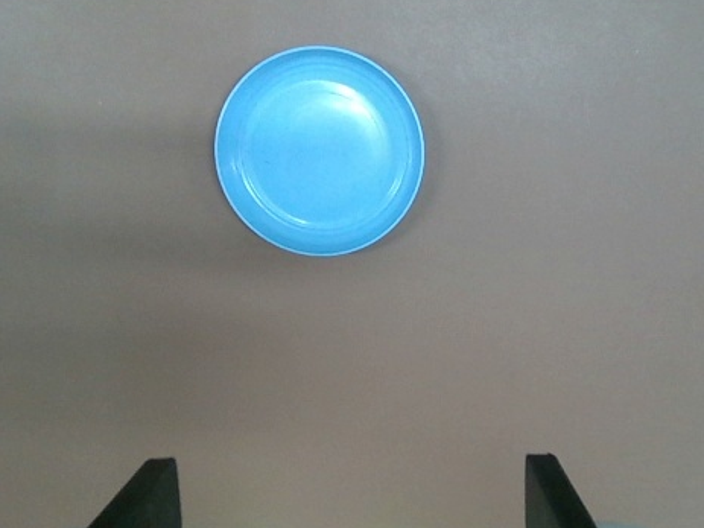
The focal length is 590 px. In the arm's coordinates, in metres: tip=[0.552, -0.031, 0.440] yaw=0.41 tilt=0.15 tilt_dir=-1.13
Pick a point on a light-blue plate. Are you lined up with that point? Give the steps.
Light-blue plate: at (318, 134)
Spot straight below the gripper: (373, 195)
Error right in the image ≈ -0.051 m
Error up in the image ≈ 0.058 m
Image right, in the arm's axes = (cos(yaw), sin(yaw)) = (cos(0.41), sin(0.41)) = (0.917, 0.399)
Image up, in the arm's axes = (-sin(yaw), cos(yaw)) = (-0.399, 0.917)
Move = error right × image right + error up × image up = -0.051 × (0.917, 0.399) + 0.058 × (-0.399, 0.917) = (-0.070, 0.033) m
New position = tip + move = (0.552, -0.031) + (-0.070, 0.033) = (0.482, 0.002) m
Length of the move = √((-0.070)² + 0.033²) = 0.077 m
Lined up (within 0.02 m)? 0.077 ≥ 0.02, so no
